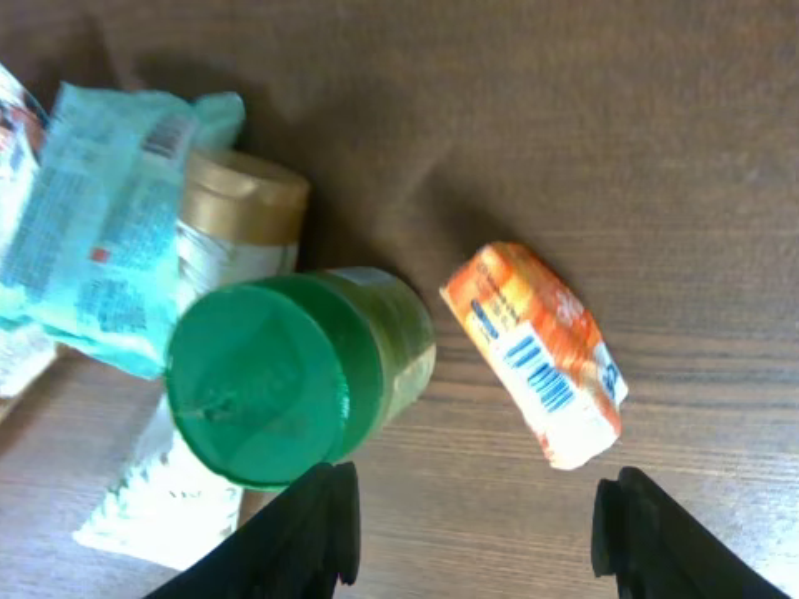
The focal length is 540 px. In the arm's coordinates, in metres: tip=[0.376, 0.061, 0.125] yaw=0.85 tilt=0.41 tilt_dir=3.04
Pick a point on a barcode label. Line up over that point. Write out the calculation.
Barcode label: at (521, 351)
Going straight down, the gripper lands at: (533, 383)
Offset right in the image ≈ -0.004 m
Offset up in the image ≈ 0.010 m
Image right, in the arm's axes = (cos(yaw), sin(yaw)) = (cos(0.85), sin(0.85)) = (0.660, 0.751)
Image up, in the arm's axes = (-sin(yaw), cos(yaw)) = (-0.751, 0.660)
Move = offset right × image right + offset up × image up = -0.004 × (0.660, 0.751) + 0.010 × (-0.751, 0.660) = (-0.010, 0.004) m
Target = tip + move = (0.376, 0.061) + (-0.010, 0.004) = (0.366, 0.065) m
Length of the move = √((-0.010)² + 0.004²) = 0.011 m
Lined up before the move (within 0.02 m)? 0.011 < 0.02, so yes
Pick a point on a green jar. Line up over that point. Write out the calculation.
Green jar: at (300, 365)
Going straight down, the gripper lands at: (533, 383)
Offset right in the image ≈ -0.065 m
Offset up in the image ≈ 0.008 m
Image right, in the arm's axes = (cos(yaw), sin(yaw)) = (cos(0.85), sin(0.85)) = (0.660, 0.751)
Image up, in the arm's axes = (-sin(yaw), cos(yaw)) = (-0.751, 0.660)
Move = offset right × image right + offset up × image up = -0.065 × (0.660, 0.751) + 0.008 × (-0.751, 0.660) = (-0.049, -0.044) m
Target = tip + move = (0.376, 0.061) + (-0.049, -0.044) = (0.327, 0.017) m
Length of the move = √((-0.049)² + (-0.044)²) = 0.066 m
Lined up before the move (within 0.02 m)? 0.066 ≥ 0.02, so no
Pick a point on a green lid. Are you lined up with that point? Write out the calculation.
Green lid: at (255, 381)
Going straight down, the gripper lands at: (533, 383)
Offset right in the image ≈ -0.081 m
Offset up in the image ≈ 0.002 m
Image right, in the arm's axes = (cos(yaw), sin(yaw)) = (cos(0.85), sin(0.85)) = (0.660, 0.751)
Image up, in the arm's axes = (-sin(yaw), cos(yaw)) = (-0.751, 0.660)
Move = offset right × image right + offset up × image up = -0.081 × (0.660, 0.751) + 0.002 × (-0.751, 0.660) = (-0.055, -0.060) m
Target = tip + move = (0.376, 0.061) + (-0.055, -0.060) = (0.321, 0.001) m
Length of the move = √((-0.055)² + (-0.060)²) = 0.081 m
Lined up (within 0.02 m)? 0.081 ≥ 0.02, so no
